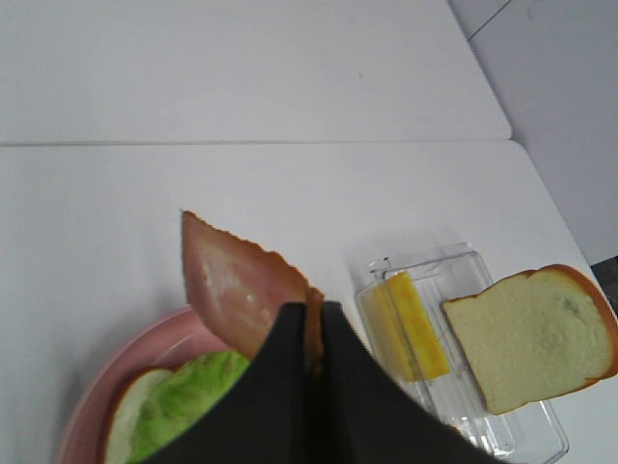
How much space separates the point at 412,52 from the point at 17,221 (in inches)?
21.37

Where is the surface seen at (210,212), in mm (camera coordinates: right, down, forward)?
(-80, 1, 398)

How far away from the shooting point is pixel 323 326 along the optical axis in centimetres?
10.2

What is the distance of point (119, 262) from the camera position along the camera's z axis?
1.127ft

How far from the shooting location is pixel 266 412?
0.072 metres

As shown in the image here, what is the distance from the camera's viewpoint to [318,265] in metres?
0.431

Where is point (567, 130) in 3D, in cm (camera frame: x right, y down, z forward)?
(35.9, -11.0, 66.4)

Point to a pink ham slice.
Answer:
(237, 286)

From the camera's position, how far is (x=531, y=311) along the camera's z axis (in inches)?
16.14

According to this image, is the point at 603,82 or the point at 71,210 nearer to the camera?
the point at 71,210

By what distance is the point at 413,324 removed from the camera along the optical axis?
0.370 m

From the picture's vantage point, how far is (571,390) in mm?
387

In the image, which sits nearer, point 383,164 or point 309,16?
point 383,164

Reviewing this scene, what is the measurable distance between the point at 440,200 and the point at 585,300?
20.7cm

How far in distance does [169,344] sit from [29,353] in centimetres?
8.2

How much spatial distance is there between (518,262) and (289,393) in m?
0.570

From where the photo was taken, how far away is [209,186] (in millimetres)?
409

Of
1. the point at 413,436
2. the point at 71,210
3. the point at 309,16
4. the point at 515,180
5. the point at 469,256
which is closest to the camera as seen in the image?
the point at 413,436
